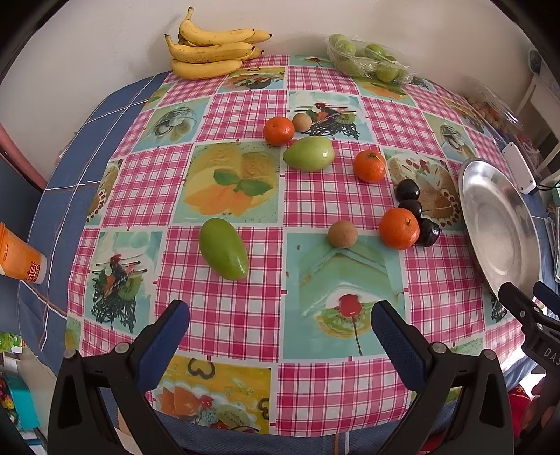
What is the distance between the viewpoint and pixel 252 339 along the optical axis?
0.556 feet

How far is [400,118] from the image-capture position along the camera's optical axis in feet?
0.880

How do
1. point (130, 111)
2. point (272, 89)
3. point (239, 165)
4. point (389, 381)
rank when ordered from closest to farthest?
point (389, 381), point (239, 165), point (272, 89), point (130, 111)

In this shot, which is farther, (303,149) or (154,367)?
(303,149)

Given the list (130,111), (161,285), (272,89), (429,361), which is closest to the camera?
(429,361)

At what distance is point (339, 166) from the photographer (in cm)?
23.2

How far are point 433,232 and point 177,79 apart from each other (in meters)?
0.562

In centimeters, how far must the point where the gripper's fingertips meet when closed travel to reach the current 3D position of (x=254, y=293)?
5.9

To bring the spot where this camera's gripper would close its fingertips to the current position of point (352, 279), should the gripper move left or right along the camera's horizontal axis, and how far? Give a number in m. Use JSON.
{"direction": "right", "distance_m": 0.067}

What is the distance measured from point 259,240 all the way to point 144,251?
0.426 feet

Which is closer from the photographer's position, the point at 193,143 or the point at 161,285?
the point at 161,285

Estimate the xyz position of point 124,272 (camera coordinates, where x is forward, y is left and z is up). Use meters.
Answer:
(0.193, 0.172, -0.035)

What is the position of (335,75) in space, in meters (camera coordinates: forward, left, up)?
(0.323, -0.111, 0.328)

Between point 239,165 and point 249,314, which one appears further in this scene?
point 239,165

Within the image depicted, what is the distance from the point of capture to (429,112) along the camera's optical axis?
27.9 centimetres

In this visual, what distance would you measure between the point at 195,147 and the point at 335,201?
0.191m

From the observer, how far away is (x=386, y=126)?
260mm

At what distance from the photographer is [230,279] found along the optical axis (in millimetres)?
174

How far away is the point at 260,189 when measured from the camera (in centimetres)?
22.3

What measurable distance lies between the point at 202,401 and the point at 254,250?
15.4 centimetres

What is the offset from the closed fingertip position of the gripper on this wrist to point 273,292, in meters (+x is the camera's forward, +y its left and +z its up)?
(0.054, 0.004, -0.011)

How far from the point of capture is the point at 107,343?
0.534 ft

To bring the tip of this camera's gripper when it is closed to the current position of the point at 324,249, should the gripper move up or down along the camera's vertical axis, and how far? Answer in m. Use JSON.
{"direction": "up", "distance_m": 0.027}

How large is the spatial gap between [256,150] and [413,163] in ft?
0.678

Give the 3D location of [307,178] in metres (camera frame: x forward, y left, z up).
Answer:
(0.227, -0.031, 0.068)

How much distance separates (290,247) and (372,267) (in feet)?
0.265

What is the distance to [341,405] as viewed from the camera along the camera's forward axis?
14.0 centimetres
